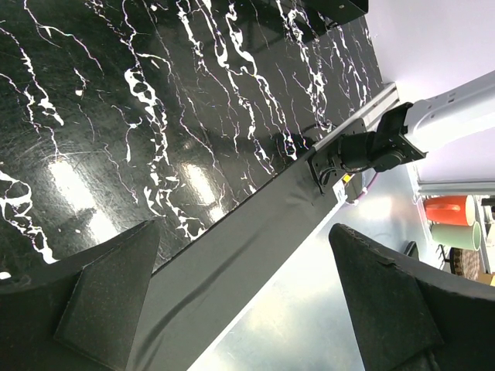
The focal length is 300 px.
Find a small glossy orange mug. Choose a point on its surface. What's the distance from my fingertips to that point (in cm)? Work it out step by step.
Where the fingertips would meet: pixel (244, 227), depth ≈ 14.9 cm
Small glossy orange mug: pixel (454, 210), depth ≈ 76.8 cm
Ahead = object depth - fingertip depth = 76.8 - 14.9 = 61.9 cm
Right of the fingertips ≈ 53.2 cm
Down from the fingertips ≈ 3.8 cm
Straight-line distance = √(ahead² + right² + down²) = √(61.9² + 53.2² + 3.8²) = 81.7 cm
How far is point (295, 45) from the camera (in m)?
0.498
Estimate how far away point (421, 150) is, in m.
0.432
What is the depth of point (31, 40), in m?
0.264
